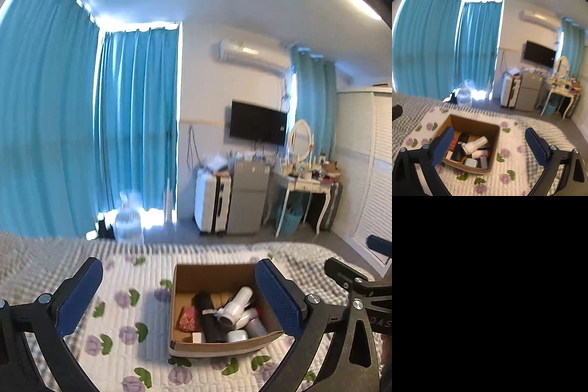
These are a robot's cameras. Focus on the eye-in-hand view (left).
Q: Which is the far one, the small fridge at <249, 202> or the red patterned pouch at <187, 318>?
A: The small fridge.
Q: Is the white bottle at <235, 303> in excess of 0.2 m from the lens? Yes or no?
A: Yes.
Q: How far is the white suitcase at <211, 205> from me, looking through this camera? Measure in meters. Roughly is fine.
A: 1.8 m.
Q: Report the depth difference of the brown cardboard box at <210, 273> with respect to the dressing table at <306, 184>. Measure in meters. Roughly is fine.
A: -1.4 m.
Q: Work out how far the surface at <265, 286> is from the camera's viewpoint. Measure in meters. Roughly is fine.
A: 0.1 m.
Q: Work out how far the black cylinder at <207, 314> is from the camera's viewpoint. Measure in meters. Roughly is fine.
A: 0.3 m.
